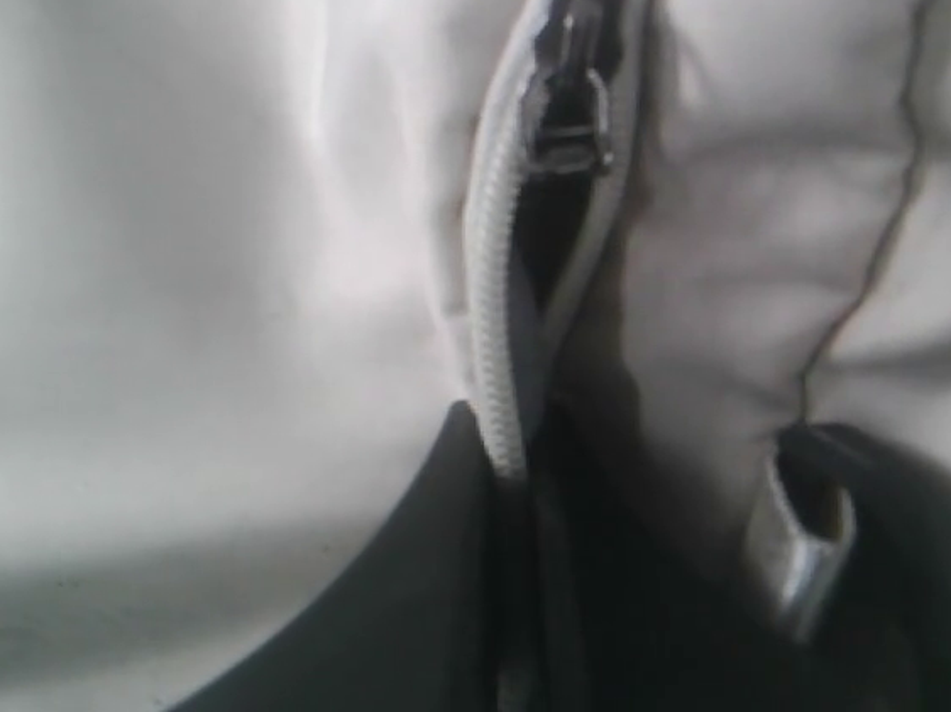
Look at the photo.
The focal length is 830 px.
Before approaching the zipper slider at column 579, row 43, the arm must first move 1.1 cm right and 6.2 cm up.
From where the picture was taken, the zipper slider at column 579, row 43 is about 10.2 cm away.
